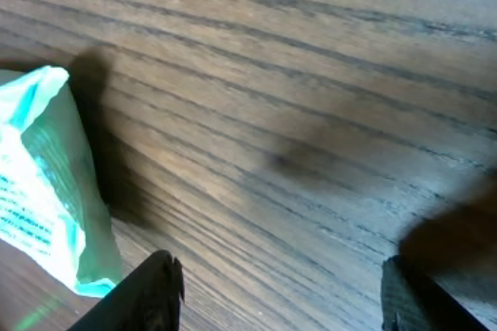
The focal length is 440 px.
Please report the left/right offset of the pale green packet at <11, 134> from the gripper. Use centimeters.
left: 8.0 cm
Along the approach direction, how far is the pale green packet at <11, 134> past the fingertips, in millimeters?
around 38 mm
